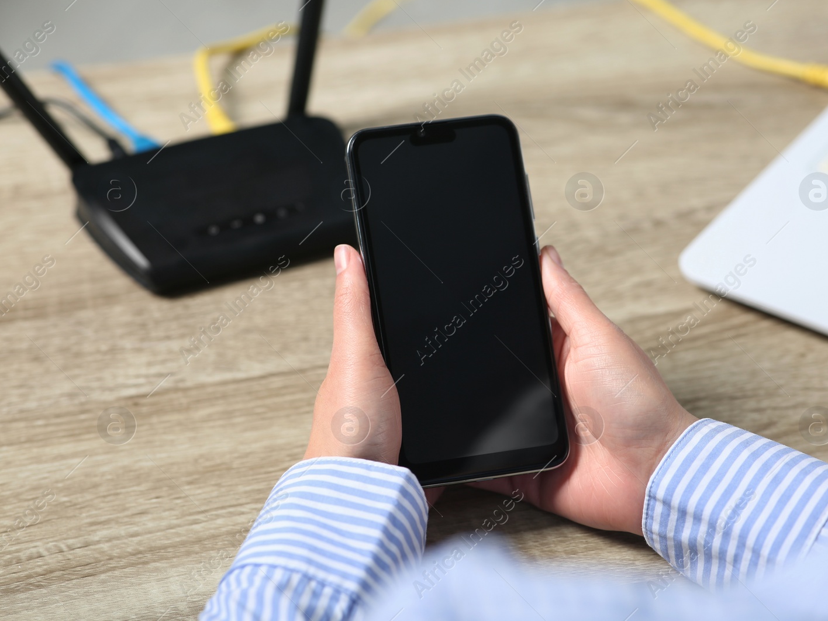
Report the depth value at the smartphone.
A. 23.2 cm
B. 44.8 cm
B

Need the farther of the shirt cuff at (737, 503) and the blue cable at (103, 107) from the camera.
A. the blue cable
B. the shirt cuff
A

Does the smartphone stretch wider than 5.9 cm?
A. Yes
B. No
A

Along whichever side is longest, how long is the smartphone?
A. 15.9 cm
B. 5.3 cm
C. 9.2 cm
D. 27.6 cm
A

